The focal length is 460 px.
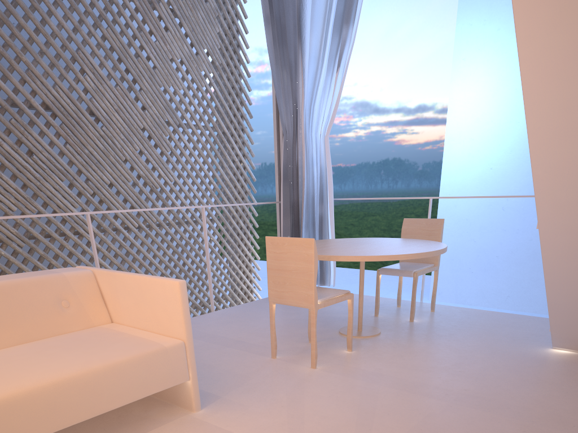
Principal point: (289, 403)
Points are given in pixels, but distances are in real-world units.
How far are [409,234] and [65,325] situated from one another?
1552 mm

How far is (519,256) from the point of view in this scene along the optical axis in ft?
24.5

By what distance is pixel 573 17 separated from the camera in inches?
26.6

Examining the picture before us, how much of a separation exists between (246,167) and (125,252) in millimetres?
1558

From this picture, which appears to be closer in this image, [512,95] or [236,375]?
[236,375]

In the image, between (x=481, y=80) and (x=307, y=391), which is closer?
(x=307, y=391)

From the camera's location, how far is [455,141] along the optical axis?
24.6 feet

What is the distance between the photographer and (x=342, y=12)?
6.56 feet

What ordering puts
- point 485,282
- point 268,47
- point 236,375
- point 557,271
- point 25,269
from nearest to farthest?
1. point 557,271
2. point 236,375
3. point 268,47
4. point 25,269
5. point 485,282

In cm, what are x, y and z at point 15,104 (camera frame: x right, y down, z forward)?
(-172, -188, 292)

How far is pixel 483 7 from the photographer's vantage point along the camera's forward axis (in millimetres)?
6681

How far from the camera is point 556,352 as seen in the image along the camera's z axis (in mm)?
1620

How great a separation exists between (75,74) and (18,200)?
0.96 meters

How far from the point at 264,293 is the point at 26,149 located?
19.5ft

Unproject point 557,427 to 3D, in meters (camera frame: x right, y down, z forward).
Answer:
(0.65, 0.06, 1.12)

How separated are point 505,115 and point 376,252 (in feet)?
23.7

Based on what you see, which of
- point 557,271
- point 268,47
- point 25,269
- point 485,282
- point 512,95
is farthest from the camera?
point 485,282

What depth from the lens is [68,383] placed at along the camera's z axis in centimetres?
96

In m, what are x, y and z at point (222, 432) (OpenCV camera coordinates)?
(-0.16, 0.07, 1.14)

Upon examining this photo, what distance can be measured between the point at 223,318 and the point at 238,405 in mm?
985

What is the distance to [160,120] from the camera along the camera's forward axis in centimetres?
371

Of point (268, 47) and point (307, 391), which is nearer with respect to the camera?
point (307, 391)

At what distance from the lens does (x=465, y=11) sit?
6835 millimetres
